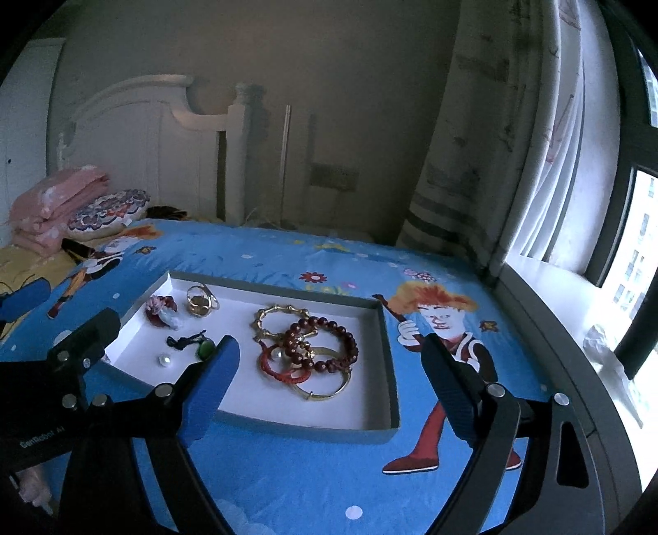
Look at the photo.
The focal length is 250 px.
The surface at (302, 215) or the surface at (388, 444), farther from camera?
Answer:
surface at (302, 215)
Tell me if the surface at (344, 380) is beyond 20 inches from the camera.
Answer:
no
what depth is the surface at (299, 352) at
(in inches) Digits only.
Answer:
10
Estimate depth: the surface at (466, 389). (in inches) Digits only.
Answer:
3
